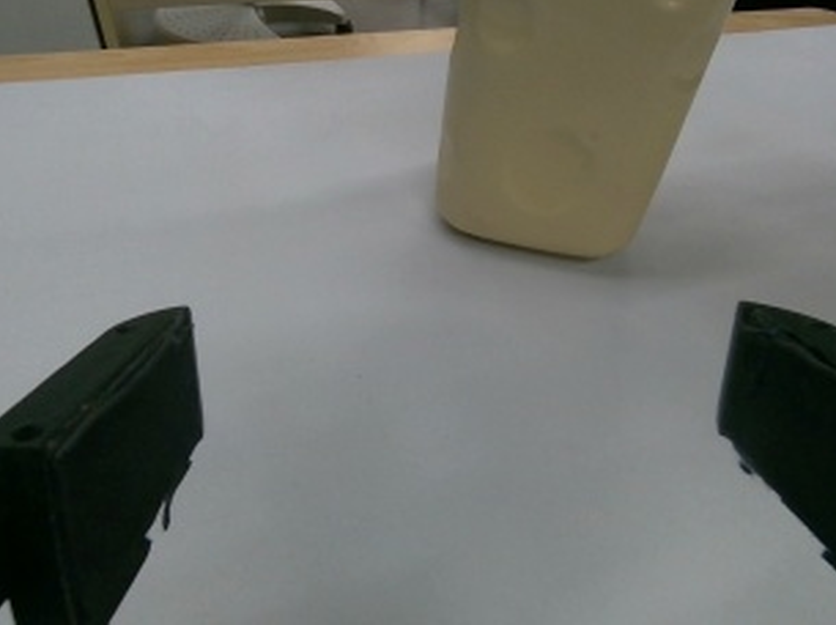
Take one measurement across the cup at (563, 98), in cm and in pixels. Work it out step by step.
Physical span ≈ 8.1 cm
Edge pixels: (447, 82), (685, 116)
Span in pixels = sqrt((685 - 447)^2 + (116 - 82)^2) = 240 px
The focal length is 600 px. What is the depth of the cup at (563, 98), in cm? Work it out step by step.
Depth = focal length * physical span / span in pixels = 600 * 8.1 / 240 = 20.2 cm
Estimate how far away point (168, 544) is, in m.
0.152
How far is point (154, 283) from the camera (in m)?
0.221
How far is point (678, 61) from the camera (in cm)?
18.3
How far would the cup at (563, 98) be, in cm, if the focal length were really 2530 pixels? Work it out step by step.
Depth = focal length * physical span / span in pixels = 2530 * 8.1 / 240 = 85.4 cm
